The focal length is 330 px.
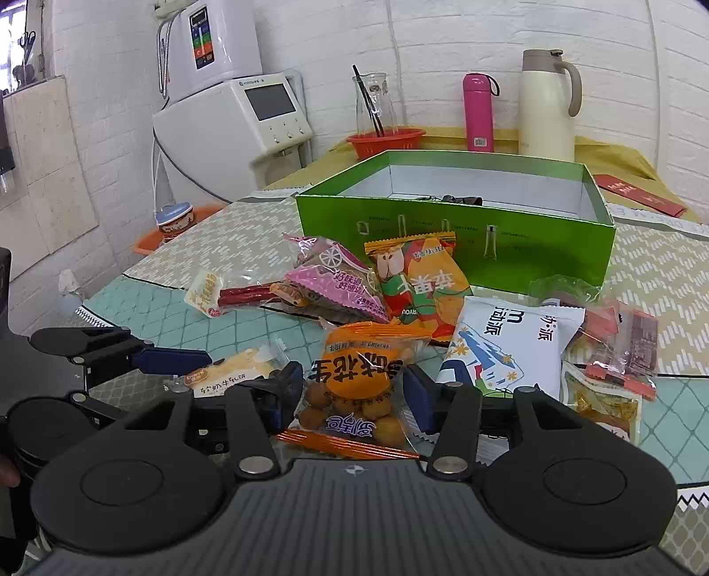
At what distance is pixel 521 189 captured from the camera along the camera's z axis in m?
0.38

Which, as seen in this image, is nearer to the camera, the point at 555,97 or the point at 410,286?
the point at 410,286

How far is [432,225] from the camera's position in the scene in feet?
0.82

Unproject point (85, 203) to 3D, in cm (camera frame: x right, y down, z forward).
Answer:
(-83.1, -26.2, 73.7)

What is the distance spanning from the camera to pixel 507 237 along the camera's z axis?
0.22 meters

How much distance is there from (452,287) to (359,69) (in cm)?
77.1

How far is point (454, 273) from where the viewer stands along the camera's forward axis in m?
0.24

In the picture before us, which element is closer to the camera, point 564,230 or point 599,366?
point 599,366

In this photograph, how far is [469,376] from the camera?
15.6 cm

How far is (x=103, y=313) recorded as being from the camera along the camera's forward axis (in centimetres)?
32.6

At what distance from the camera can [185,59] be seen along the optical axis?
0.67m

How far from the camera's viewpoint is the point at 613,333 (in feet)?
0.55

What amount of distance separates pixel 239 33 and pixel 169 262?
680 millimetres

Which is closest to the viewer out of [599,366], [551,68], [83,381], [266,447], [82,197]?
[266,447]

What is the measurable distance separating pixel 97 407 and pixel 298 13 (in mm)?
1018

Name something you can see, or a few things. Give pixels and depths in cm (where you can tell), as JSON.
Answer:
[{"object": "white-blue packet", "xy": [500, 341], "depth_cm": 16.4}, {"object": "dark wrapper", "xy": [452, 200]}, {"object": "pink triangular packet", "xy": [336, 283], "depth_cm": 22.5}, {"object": "orange-green packet", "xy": [421, 283], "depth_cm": 23.9}, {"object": "open green box", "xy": [457, 230], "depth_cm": 24.1}]

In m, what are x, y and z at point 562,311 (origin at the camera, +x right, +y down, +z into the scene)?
(0.119, 0.013, 0.165)

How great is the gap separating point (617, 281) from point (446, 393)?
254mm
